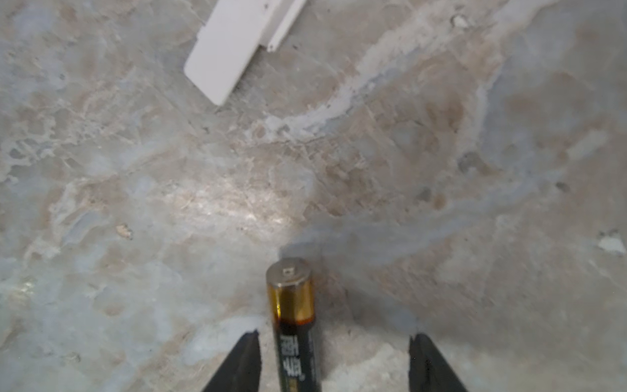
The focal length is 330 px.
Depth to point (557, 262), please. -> 99mm.
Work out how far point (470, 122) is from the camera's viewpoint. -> 91mm.
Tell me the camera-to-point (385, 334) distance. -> 118mm.
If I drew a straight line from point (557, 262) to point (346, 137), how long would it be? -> 74mm.
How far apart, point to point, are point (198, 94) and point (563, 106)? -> 104mm.
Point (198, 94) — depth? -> 102mm.
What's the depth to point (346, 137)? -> 98mm.
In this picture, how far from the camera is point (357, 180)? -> 102mm.
